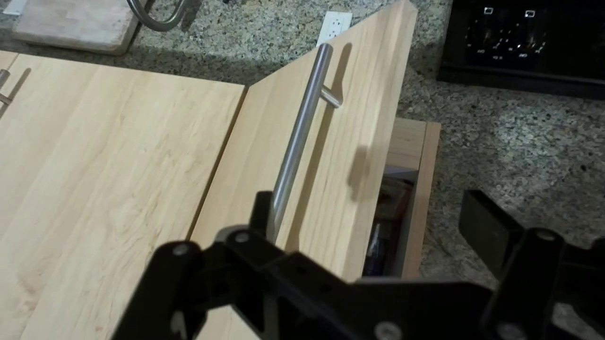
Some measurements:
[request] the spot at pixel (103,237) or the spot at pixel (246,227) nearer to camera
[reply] the spot at pixel (246,227)
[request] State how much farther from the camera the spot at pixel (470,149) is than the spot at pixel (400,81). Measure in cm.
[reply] 43.6 centimeters
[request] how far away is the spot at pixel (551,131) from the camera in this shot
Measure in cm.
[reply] 68.6 centimeters
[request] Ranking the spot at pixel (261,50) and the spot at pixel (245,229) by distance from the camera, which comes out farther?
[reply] the spot at pixel (261,50)
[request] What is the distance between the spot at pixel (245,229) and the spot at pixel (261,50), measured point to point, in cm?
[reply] 84.3 centimeters
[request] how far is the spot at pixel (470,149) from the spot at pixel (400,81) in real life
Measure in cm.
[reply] 50.9 centimeters
